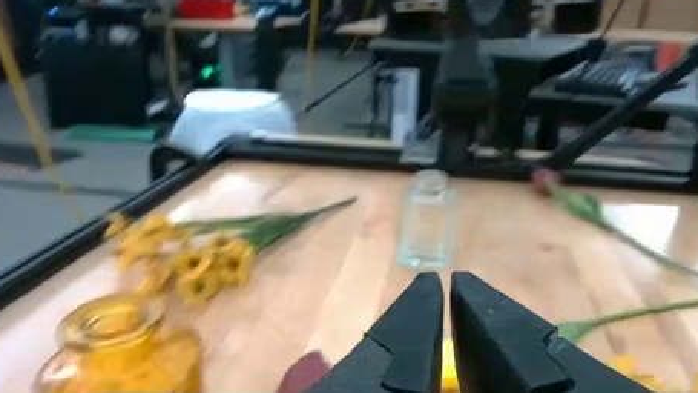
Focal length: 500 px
Q1. Straight-line distance, the surface at [602, 123] to the surface at [551, 370]?
[A] 74.3cm
[B] 42.4cm
A1. [A]

Q2. Report the point-to-point distance between the surface at [602, 79] and the surface at [6, 238].
[A] 118.2cm
[B] 258.7cm
[C] 54.0cm
[D] 24.7cm
A2. [B]

Q3. What's the as-the-crow-flies distance from the surface at [189, 370] to the surface at [341, 234]?
[A] 66.9cm
[B] 31.9cm
[C] 7.2cm
[D] 15.2cm
A3. [B]

Q4. farther from camera: the surface at [602, 79] or the surface at [341, 234]?
[A] the surface at [602, 79]
[B] the surface at [341, 234]
A4. [A]

Q5. Measured from the camera, is the surface at [551, 370] farther than the surface at [602, 123]?
[A] Yes
[B] No
A5. [B]

